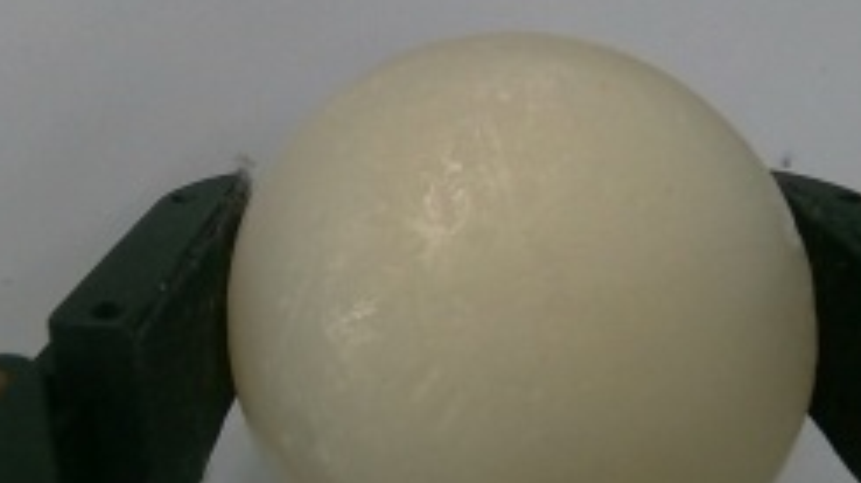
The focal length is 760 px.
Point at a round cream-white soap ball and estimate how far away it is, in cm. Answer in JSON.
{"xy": [523, 302], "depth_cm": 7.2}
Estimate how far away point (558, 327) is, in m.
0.07
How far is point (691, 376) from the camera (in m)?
0.07
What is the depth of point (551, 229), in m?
0.07
